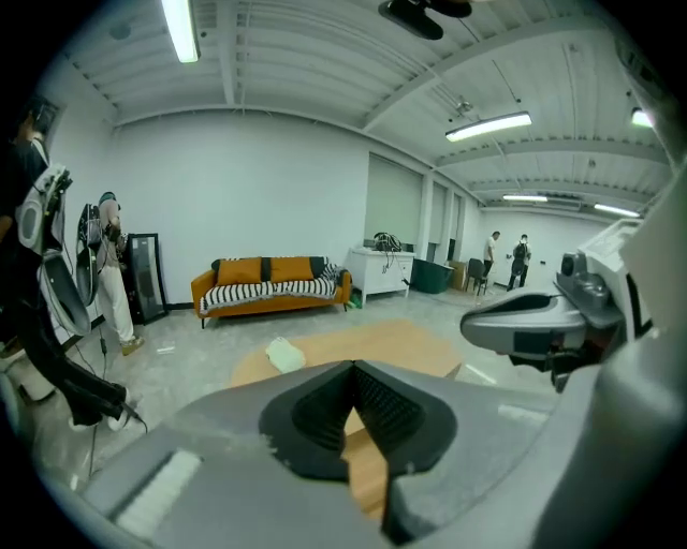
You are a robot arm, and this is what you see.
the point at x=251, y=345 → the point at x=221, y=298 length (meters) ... 0.5
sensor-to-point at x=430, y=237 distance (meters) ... 3.5
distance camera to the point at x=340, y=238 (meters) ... 2.4
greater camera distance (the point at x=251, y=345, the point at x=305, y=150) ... point at x=305, y=150
